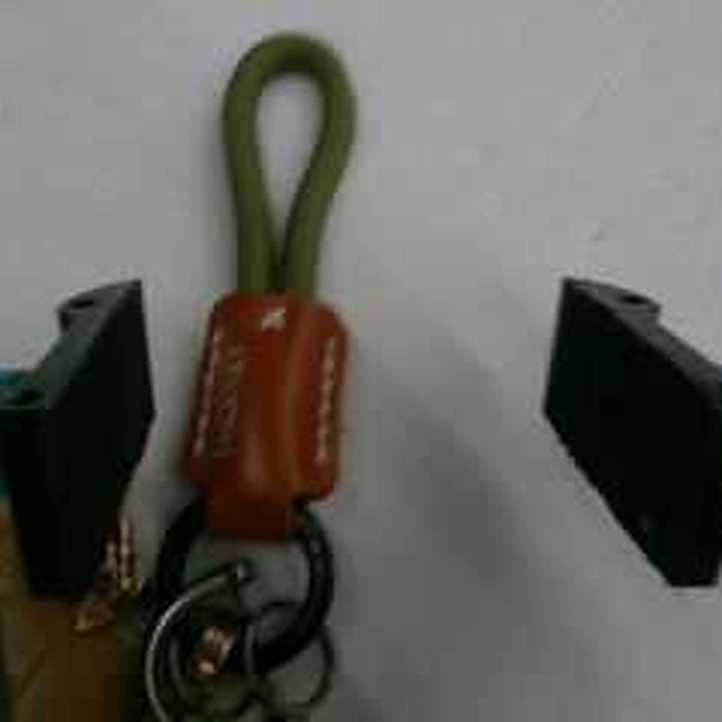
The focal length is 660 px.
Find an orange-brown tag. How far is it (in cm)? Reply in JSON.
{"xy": [260, 446], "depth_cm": 9.9}
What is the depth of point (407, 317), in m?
0.120
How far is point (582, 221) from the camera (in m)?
0.130
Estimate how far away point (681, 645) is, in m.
0.101
